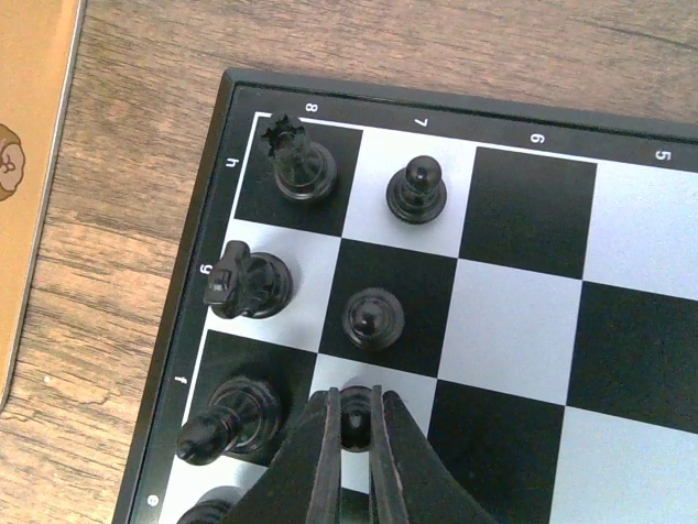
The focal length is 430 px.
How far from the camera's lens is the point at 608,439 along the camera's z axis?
0.103 meters

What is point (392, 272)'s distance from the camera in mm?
115

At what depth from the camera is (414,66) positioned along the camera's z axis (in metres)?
0.140

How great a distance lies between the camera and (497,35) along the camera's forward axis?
13.8 centimetres

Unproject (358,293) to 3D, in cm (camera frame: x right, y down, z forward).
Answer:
(0.2, 0.8, 11.3)

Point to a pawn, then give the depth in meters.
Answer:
(355, 422), 0.100 meters

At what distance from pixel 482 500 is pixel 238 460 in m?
0.063

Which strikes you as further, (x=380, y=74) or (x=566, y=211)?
(x=380, y=74)

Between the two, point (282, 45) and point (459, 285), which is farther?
point (282, 45)

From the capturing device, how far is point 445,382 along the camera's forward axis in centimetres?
10.9

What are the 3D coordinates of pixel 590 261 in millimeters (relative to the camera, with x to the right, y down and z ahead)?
(62, 0, 109)

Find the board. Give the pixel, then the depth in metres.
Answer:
(525,202), 0.114 metres

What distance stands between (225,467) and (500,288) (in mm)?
86

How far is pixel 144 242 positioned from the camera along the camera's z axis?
142 millimetres

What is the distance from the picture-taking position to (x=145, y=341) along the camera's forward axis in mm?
138

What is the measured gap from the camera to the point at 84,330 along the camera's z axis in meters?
0.140

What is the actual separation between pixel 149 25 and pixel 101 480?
15.6 cm

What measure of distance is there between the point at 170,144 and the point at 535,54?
124 millimetres

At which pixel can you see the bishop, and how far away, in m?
(233,422), 0.093 m
